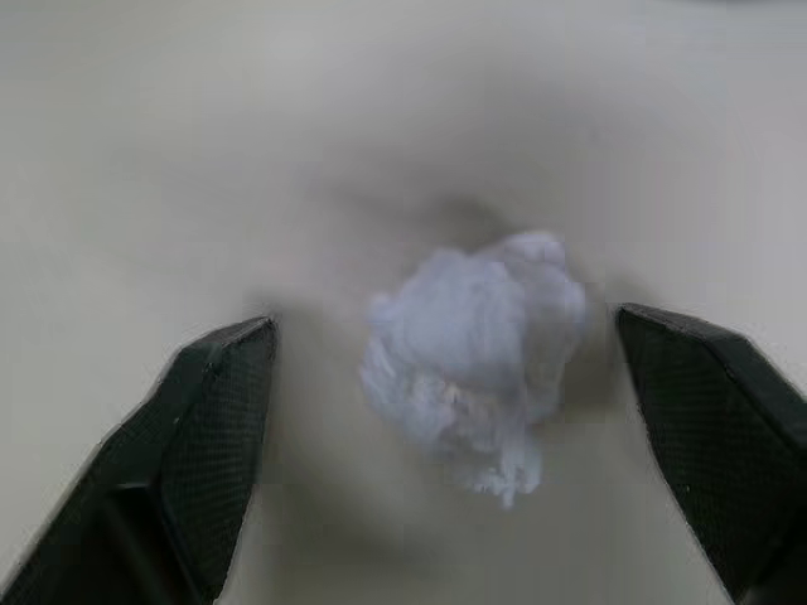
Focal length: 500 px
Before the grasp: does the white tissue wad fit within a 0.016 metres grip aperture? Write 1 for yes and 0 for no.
0
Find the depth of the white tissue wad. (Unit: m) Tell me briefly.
Roughly 0.090 metres from the viewpoint.
